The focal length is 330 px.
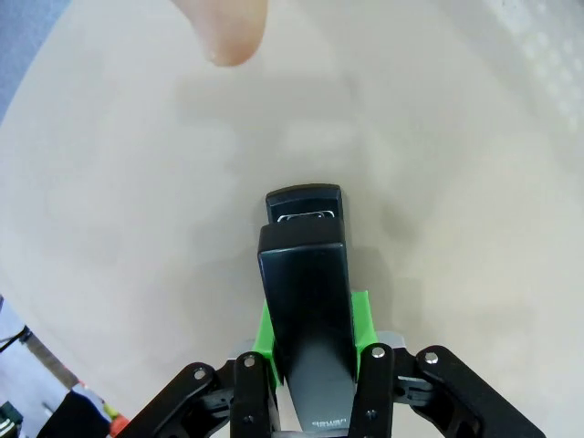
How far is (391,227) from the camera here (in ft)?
0.487

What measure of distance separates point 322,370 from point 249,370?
3.1 cm

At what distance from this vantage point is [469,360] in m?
0.169

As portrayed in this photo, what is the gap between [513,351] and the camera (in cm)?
16.7

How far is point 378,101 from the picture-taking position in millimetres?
133

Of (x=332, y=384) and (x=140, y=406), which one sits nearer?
(x=332, y=384)

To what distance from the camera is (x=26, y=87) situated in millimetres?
133

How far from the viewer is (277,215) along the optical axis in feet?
0.450

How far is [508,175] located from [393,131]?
6.5cm

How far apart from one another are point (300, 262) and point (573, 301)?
0.194 meters

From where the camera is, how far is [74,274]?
0.163 meters

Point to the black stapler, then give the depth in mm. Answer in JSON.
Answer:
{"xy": [306, 265], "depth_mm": 100}

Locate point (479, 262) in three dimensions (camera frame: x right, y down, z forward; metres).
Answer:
(0.096, 0.020, 0.152)

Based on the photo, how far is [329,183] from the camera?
0.457 feet

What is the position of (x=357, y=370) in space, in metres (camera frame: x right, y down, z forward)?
(0.024, 0.055, 0.116)

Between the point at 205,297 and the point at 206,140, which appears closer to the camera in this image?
the point at 206,140

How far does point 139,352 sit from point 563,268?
262mm

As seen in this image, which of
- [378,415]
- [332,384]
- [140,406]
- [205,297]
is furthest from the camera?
[140,406]
